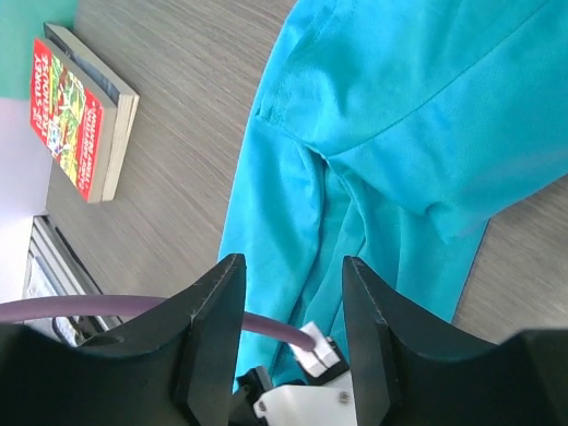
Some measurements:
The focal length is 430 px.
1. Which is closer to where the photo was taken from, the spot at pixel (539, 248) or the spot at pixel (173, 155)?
the spot at pixel (539, 248)
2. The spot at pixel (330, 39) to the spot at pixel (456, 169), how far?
around 4.6 inches
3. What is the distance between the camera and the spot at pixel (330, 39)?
around 10.5 inches
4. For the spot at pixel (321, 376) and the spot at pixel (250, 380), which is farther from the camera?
the spot at pixel (250, 380)
